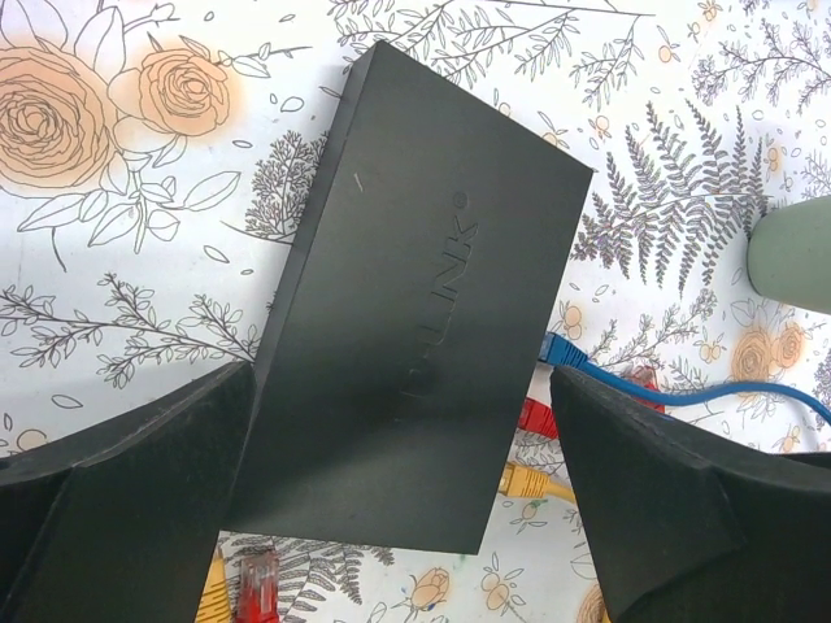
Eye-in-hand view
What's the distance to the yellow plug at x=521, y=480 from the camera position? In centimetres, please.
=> That's 21 cm.
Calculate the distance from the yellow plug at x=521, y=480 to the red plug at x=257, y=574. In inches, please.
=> I'd say 4 in.
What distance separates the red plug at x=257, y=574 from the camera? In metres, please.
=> Close to 0.18 m.
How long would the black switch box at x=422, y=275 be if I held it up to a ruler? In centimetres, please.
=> Estimated 15 cm.
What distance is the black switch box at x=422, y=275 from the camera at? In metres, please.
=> I'd say 0.17 m.
